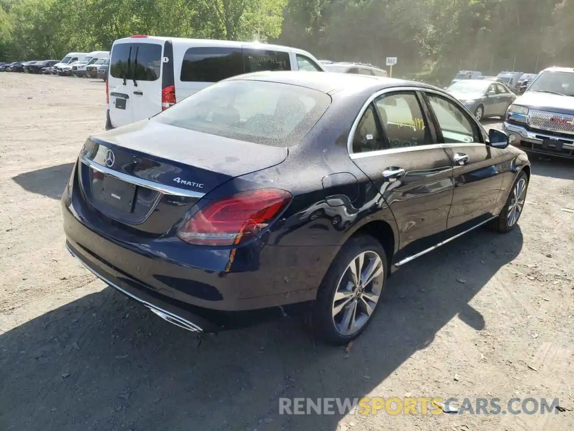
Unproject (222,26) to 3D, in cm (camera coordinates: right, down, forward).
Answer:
(-415, -1210, 3091)

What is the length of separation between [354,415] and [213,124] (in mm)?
2071

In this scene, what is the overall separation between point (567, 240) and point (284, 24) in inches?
3118

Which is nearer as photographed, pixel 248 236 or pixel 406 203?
pixel 248 236

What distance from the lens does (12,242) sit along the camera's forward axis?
15.0 ft

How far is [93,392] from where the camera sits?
2.73 meters

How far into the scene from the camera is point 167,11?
33.5 meters

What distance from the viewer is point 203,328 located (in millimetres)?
2568

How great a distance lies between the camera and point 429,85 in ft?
13.8

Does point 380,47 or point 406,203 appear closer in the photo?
point 406,203

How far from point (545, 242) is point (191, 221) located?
14.9ft

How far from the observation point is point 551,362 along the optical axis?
3305 millimetres

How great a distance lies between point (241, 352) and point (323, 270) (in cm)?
83

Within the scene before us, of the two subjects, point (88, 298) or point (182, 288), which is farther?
point (88, 298)

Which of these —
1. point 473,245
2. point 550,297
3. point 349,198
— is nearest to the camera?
point 349,198

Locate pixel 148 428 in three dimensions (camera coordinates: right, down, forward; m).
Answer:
(-0.71, 1.10, 2.49)

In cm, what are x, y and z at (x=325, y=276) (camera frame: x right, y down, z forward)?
(24, 37, 295)

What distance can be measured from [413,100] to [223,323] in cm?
241

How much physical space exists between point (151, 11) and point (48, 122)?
24.9m

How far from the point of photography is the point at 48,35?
6769 cm

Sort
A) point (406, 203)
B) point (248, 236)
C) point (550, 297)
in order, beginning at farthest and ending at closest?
point (550, 297) > point (406, 203) > point (248, 236)

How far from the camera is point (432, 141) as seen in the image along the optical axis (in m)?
3.93

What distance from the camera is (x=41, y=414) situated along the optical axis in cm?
254
